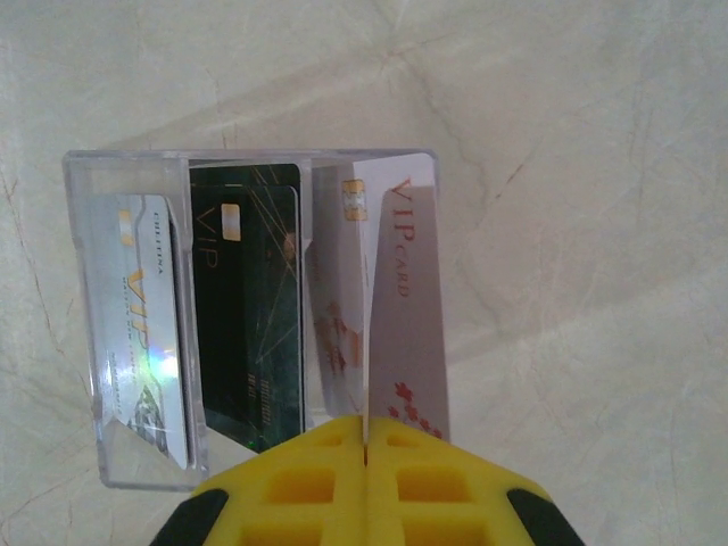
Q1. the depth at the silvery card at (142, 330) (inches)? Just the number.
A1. 6

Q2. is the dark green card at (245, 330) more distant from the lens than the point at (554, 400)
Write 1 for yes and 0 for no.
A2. 0

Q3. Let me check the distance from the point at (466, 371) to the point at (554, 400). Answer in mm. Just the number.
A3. 46

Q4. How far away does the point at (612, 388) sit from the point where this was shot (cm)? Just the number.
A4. 21

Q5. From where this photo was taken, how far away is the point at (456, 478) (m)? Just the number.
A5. 0.07

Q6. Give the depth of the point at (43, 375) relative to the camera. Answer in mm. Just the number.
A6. 175

